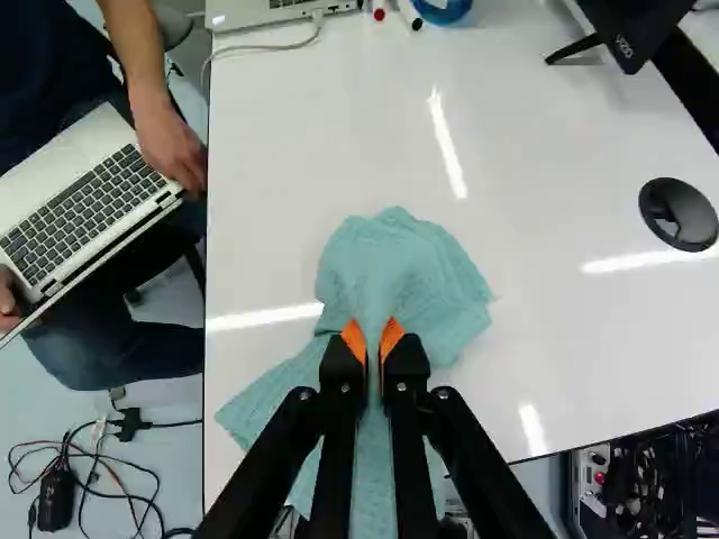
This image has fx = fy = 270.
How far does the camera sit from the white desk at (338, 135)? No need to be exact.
That's 32 centimeters.
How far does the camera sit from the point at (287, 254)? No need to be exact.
That's 28 centimeters.
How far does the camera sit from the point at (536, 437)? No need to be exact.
That's 22 centimeters.
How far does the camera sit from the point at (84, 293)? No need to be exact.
That's 45 centimeters.
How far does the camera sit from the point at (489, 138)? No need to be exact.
That's 31 centimeters.
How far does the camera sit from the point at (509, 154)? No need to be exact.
That's 31 centimeters.
